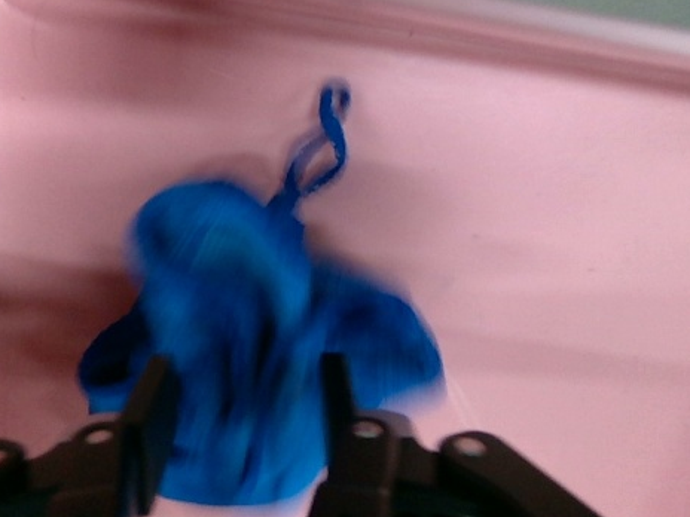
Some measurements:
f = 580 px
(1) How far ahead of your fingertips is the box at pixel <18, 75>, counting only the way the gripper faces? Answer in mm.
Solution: 40
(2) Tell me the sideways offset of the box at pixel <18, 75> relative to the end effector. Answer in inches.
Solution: left 3.1
